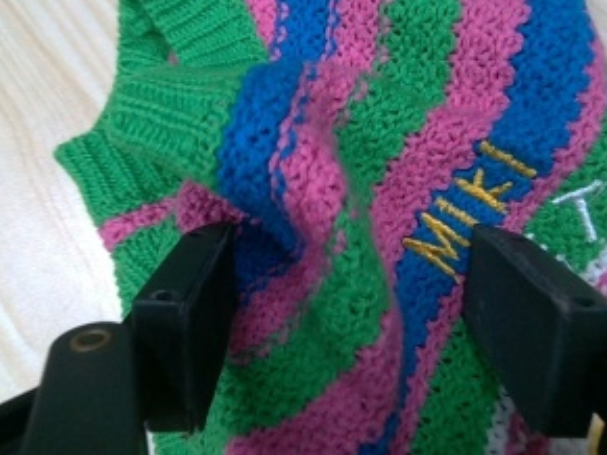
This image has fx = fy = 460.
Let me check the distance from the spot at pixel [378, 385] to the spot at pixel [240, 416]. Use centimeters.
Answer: 2.8 cm.
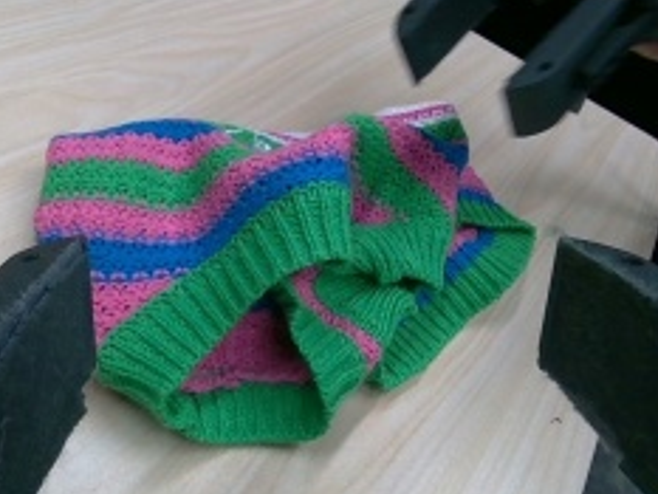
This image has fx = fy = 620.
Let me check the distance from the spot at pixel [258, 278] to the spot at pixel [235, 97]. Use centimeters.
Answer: 15.8 cm.
